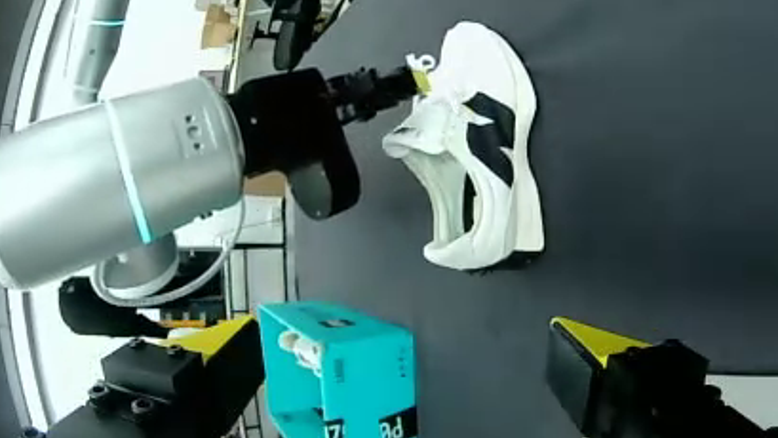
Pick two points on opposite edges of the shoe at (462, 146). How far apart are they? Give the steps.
Physical size ≈ 15.3 cm
Endpoints: (385, 151), (527, 143)
Size in the image = √((527 - 385)² + (151 - 143)²) = 142 px
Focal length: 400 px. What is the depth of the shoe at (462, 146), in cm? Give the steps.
Distance from the camera = focal length × physical size / size in the image = 400 × 15.3 / 142 = 43.1 cm
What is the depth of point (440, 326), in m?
0.54
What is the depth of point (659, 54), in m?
0.30
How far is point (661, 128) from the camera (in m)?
0.30
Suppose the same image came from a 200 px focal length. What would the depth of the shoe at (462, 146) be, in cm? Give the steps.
Distance from the camera = focal length × physical size / size in the image = 200 × 15.3 / 142 = 21.5 cm
